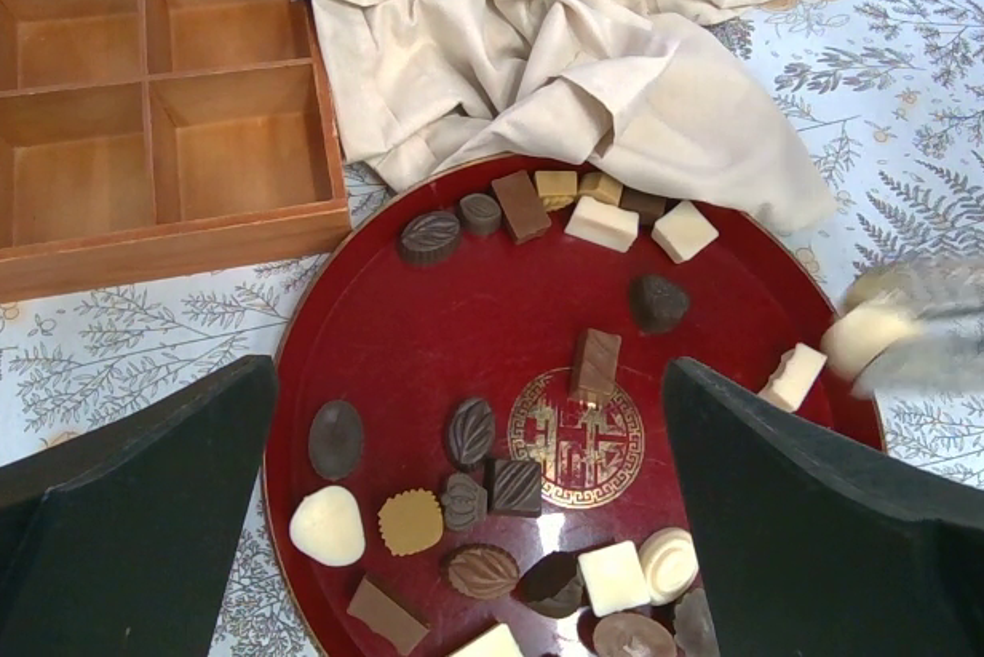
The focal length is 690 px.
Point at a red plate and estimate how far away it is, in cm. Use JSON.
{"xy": [412, 338], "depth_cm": 35.0}
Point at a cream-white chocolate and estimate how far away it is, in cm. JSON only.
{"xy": [601, 224], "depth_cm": 36.9}
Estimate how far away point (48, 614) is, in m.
0.071
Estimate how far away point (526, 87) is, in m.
0.366
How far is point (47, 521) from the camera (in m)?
0.071
